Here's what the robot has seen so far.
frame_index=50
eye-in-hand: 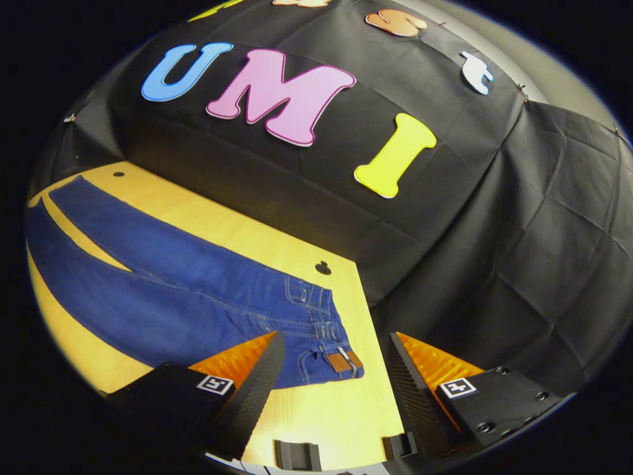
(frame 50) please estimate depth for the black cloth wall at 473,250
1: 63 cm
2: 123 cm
1

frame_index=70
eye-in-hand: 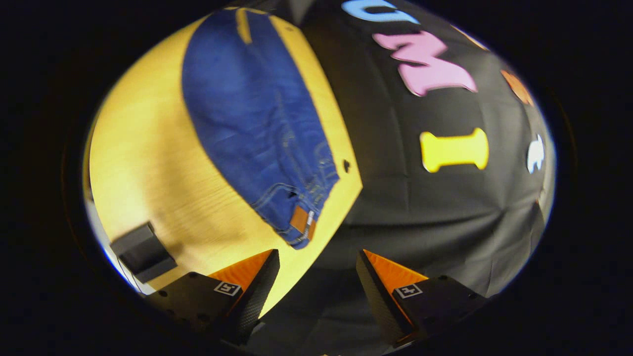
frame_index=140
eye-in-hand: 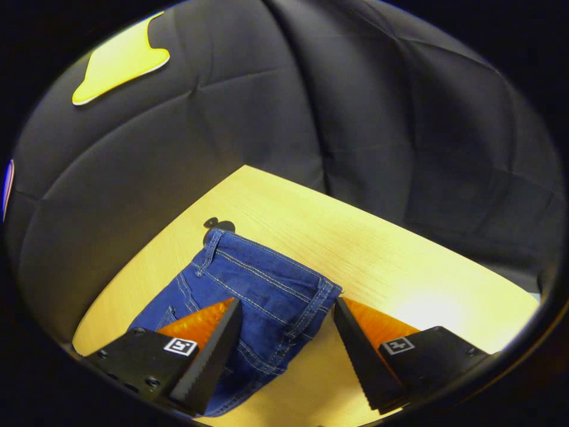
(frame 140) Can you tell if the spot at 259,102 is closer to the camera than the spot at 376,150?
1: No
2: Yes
2

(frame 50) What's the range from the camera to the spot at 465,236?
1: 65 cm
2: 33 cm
1

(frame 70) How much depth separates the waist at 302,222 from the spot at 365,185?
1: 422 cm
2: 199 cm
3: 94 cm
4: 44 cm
4

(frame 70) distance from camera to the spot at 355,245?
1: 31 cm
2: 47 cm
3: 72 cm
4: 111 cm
3

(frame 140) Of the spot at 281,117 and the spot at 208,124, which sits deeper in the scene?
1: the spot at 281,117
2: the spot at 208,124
1

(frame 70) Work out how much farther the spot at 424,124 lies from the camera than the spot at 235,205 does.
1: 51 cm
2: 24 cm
2

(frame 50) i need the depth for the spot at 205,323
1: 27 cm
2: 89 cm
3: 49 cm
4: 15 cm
1

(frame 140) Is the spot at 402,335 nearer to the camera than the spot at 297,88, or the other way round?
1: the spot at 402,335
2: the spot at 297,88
1

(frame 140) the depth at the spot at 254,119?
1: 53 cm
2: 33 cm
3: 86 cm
2

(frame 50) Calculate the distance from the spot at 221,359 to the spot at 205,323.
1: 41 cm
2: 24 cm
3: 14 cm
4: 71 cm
2

